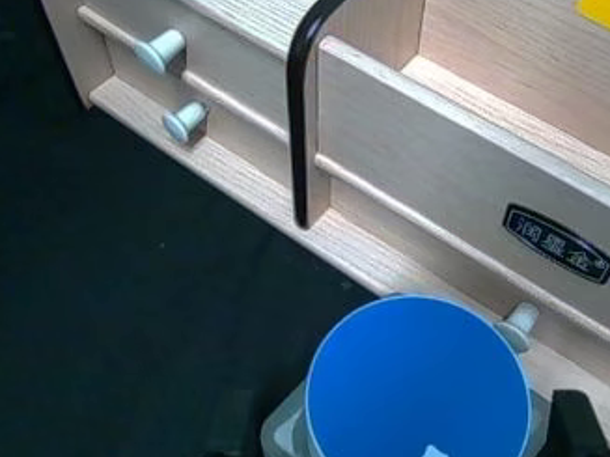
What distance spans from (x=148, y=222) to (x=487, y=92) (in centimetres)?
12.8

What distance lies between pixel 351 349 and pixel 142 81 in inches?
5.65

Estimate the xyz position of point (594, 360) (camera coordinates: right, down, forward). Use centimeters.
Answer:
(8.8, 4.0, 21.8)

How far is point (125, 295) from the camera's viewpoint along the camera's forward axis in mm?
253

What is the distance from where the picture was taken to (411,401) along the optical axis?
0.617 feet

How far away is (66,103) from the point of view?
0.989 ft

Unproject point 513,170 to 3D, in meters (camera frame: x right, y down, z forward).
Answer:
(0.051, -0.014, 0.174)

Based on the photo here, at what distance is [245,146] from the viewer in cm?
26.5

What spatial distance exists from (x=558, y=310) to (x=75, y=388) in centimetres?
14.7

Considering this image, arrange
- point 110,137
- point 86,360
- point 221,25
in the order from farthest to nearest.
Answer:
point 110,137, point 86,360, point 221,25

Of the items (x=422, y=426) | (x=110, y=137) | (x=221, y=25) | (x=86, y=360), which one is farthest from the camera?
(x=110, y=137)

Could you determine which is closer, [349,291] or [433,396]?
[433,396]

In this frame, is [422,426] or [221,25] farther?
[221,25]

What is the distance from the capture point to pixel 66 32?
269 mm

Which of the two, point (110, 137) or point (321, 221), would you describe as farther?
point (110, 137)

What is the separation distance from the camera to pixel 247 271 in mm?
257

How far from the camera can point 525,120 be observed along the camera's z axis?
0.234 metres

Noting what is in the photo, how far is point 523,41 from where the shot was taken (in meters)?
0.216

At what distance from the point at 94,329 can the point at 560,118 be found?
165 mm

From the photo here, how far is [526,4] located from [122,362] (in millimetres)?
166

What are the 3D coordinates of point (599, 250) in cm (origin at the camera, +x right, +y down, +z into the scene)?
(7.1, 0.5, 17.3)

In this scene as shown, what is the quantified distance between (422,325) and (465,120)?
0.058 meters

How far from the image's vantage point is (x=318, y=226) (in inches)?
10.27
